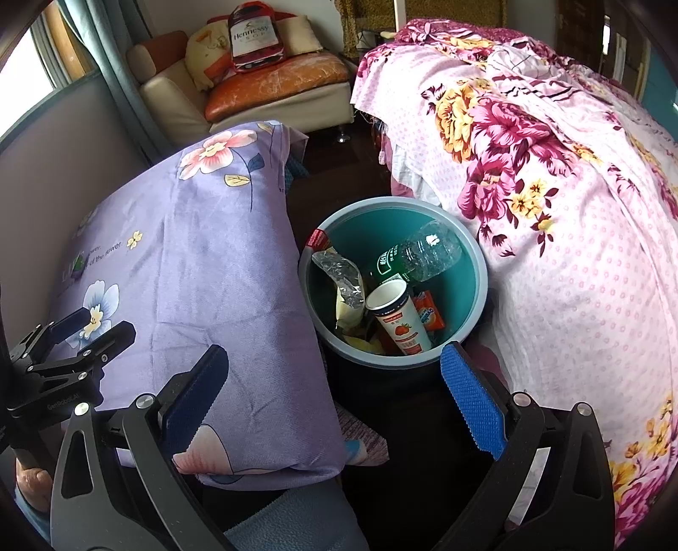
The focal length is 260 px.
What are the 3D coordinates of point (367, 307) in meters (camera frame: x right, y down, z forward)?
(0.041, 0.042, 0.319)

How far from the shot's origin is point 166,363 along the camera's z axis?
22.9cm

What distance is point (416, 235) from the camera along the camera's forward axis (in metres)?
0.33

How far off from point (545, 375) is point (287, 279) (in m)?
0.33

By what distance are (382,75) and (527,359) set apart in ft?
1.99

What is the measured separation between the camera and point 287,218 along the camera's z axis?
34.7 centimetres

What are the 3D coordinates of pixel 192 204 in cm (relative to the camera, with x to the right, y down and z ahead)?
(-21.8, -10.6, 34.7)

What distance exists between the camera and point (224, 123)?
0.90 metres

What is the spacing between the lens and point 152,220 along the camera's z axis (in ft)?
1.18

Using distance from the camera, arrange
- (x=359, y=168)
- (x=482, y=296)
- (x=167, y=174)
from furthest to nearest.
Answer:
(x=359, y=168), (x=167, y=174), (x=482, y=296)

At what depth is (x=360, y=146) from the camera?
3.948 feet

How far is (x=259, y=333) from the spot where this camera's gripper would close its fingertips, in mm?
126

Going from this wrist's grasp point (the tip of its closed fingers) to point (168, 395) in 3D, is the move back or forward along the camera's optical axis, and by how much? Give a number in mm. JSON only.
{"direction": "back", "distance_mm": 65}

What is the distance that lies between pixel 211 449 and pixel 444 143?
0.49 m

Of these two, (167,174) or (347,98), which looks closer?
(167,174)

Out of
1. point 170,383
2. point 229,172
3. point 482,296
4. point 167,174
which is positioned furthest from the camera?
point 167,174

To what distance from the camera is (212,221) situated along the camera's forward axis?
1.054 feet

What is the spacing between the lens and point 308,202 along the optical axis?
1.08m

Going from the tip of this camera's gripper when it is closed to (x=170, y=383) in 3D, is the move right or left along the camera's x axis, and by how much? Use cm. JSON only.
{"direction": "left", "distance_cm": 5.8}

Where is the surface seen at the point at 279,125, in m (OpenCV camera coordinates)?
(-0.116, -0.311, 0.479)

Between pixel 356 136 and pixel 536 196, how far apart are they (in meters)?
1.23

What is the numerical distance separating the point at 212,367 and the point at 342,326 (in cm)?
21.0

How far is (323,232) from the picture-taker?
351 mm

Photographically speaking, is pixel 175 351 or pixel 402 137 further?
pixel 402 137

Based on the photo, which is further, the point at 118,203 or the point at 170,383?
the point at 118,203

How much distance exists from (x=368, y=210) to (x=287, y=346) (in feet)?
0.76

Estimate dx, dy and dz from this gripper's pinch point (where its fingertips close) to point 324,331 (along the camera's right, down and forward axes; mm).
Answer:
(-12, 26, 147)
